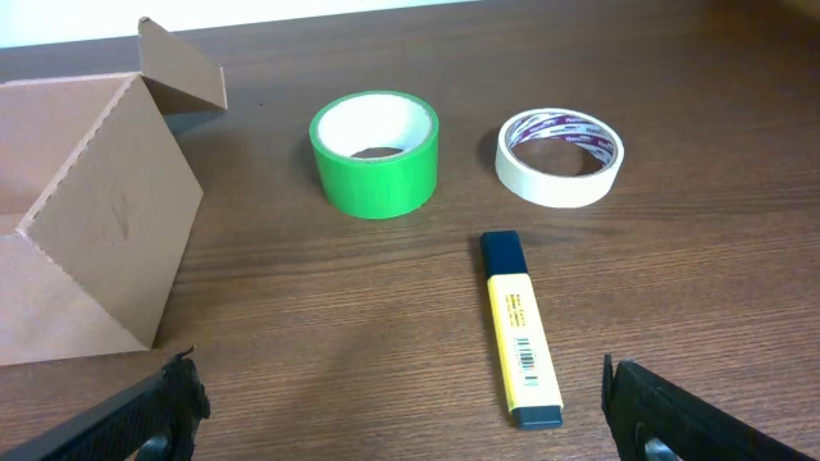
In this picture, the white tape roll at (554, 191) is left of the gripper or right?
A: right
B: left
A
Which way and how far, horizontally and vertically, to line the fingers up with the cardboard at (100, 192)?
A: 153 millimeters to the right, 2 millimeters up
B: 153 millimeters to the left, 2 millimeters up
B
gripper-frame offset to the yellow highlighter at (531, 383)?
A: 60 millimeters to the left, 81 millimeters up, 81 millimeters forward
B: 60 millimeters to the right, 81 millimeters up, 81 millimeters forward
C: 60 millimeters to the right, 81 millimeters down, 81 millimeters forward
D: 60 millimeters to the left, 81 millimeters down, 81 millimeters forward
C
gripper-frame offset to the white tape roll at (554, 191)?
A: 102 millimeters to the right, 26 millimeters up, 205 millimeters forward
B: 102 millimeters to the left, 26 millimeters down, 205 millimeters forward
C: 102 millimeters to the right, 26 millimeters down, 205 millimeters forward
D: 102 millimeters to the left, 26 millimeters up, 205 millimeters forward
C
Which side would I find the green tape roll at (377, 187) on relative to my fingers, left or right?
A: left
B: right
A
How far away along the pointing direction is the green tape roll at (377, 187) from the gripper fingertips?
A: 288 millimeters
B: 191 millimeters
B
